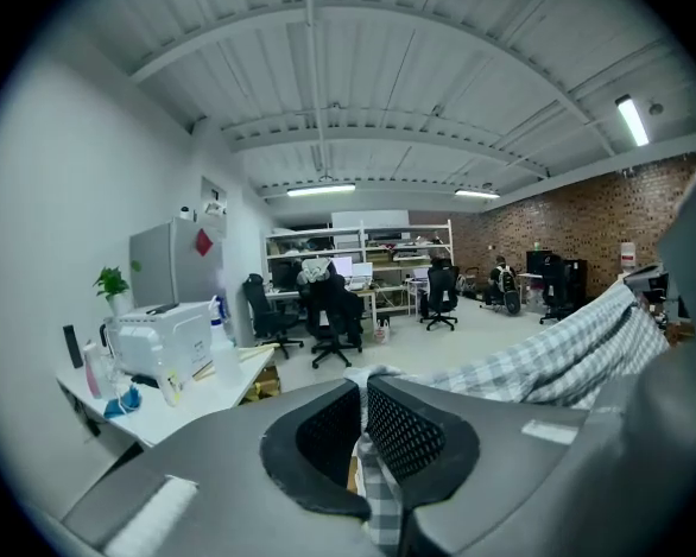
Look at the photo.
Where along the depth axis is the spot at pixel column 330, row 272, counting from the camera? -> The z-distance from the camera to the spot at pixel column 330, row 272 is 5.7 feet.
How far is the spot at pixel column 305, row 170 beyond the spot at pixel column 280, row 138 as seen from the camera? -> Compared with the spot at pixel column 280, row 138, the spot at pixel column 305, row 170 is farther from the lens by 3.4 feet.
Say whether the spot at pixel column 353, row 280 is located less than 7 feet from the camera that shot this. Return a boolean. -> False
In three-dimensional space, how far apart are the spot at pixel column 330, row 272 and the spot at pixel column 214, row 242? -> The distance of the spot at pixel column 330, row 272 from the spot at pixel column 214, row 242 is about 3.4 feet.
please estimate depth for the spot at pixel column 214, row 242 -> The z-distance from the camera to the spot at pixel column 214, row 242 is 3.9 feet.
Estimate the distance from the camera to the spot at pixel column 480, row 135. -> The camera sees the spot at pixel column 480, row 135 at a depth of 5.7 feet.
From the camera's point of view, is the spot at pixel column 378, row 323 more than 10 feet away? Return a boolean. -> False
